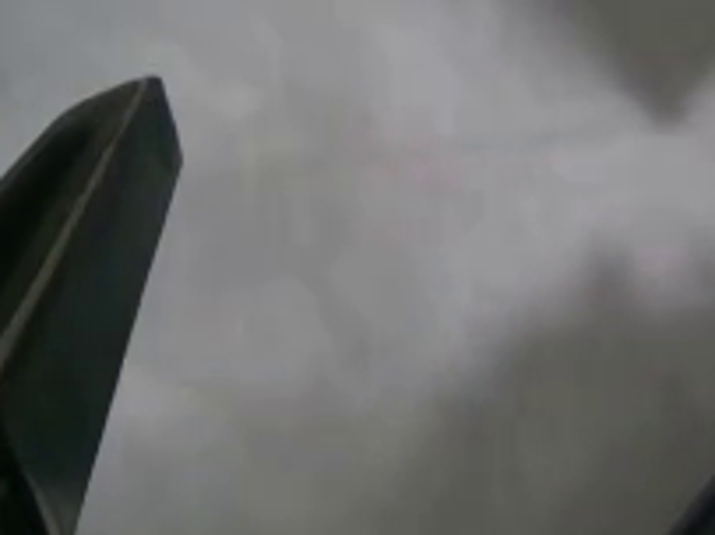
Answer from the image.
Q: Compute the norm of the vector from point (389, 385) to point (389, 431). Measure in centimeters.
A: about 2.9 centimeters
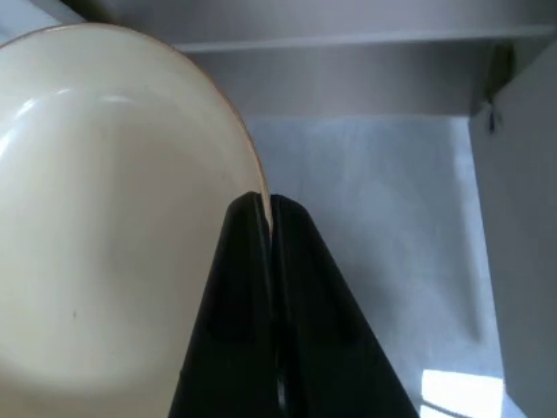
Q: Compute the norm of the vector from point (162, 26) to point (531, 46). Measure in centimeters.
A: about 33.6 centimeters
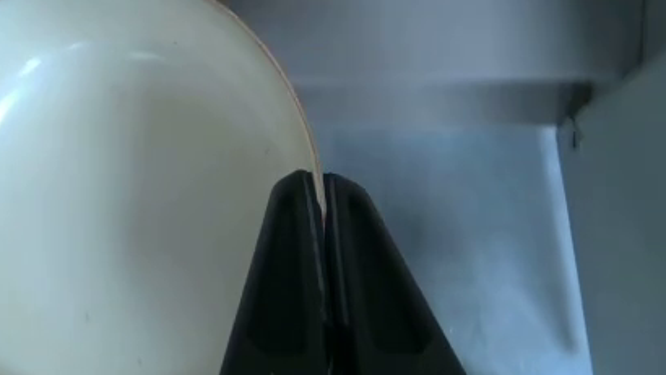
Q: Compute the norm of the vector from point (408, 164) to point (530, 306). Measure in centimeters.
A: about 30.8 centimeters
